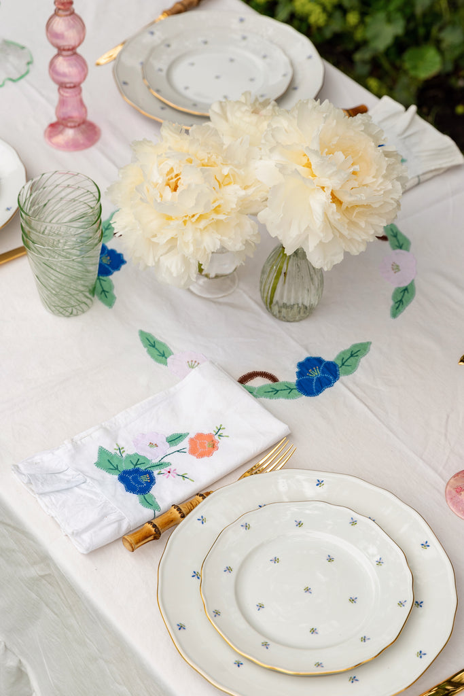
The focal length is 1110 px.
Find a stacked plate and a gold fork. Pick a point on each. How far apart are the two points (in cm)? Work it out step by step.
Stacked plate: pixel (215, 65), depth ~ 145.8 cm
Gold fork: pixel (187, 506), depth ~ 100.8 cm
Difference in the image plane ~ 51.6 cm
Depth difference = 145.8 - 100.8 = 45.0 cm
Straight-line distance = sqrt(difference in the image plane**2 + depth difference**2) = sqrt(51.6**2 + 45.0**2) = 68.5 cm
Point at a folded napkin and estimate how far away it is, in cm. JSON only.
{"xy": [149, 457], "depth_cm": 105.5}
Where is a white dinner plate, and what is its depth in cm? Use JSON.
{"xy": [307, 588], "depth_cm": 97.2}
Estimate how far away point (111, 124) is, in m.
1.409
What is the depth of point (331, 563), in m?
0.987
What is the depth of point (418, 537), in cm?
99.3
